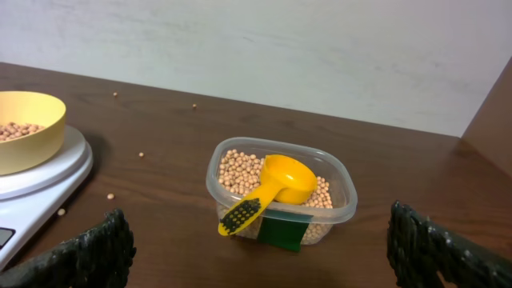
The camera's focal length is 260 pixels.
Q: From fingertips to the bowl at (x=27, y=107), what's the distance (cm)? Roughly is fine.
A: 36 cm
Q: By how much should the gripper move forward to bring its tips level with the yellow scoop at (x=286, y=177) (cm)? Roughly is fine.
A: 18 cm
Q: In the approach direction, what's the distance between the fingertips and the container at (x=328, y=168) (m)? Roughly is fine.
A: 0.21 m
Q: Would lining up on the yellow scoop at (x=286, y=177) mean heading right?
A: yes
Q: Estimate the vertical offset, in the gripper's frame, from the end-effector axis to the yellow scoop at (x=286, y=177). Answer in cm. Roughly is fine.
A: down 8 cm
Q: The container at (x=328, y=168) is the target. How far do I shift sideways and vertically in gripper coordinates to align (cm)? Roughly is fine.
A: right 9 cm and down 9 cm
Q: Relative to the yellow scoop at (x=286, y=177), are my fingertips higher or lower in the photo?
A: lower
